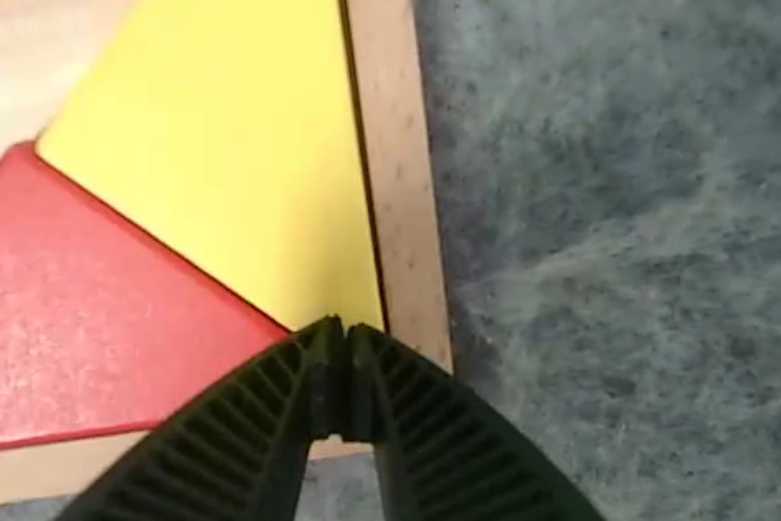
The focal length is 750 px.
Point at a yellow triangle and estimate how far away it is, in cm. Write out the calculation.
Location: (209, 125)
Endpoints: (61, 111), (349, 72)
Span in pixels = √((349 - 61)² + (111 - 72)²) = 291 px
Real span ≈ 4.7 cm
Depth = focal length · real span / span in pixels = 750 · 4.7 / 291 = 12.1 cm
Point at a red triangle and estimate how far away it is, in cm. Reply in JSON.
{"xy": [52, 324], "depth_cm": 12.4}
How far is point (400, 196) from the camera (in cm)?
12.8
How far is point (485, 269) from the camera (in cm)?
13.3
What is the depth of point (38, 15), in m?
0.120
